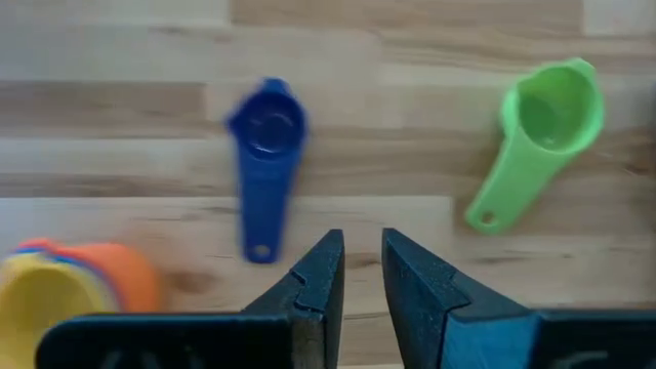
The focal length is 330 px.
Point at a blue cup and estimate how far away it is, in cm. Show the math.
Position in the image: (265, 154)
Opposite edges: (261, 83), (281, 245)
Size in pixels = sqrt((281 - 261)^2 + (245 - 83)^2) = 163 px
Actual size ≈ 11.9 cm
Depth = focal length * actual size / size in pixels = 330 * 11.9 / 163 = 24.1 cm
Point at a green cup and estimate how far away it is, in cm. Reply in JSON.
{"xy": [541, 130], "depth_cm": 25.0}
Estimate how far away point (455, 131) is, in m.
0.269
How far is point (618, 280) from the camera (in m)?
0.278
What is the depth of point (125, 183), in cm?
25.2
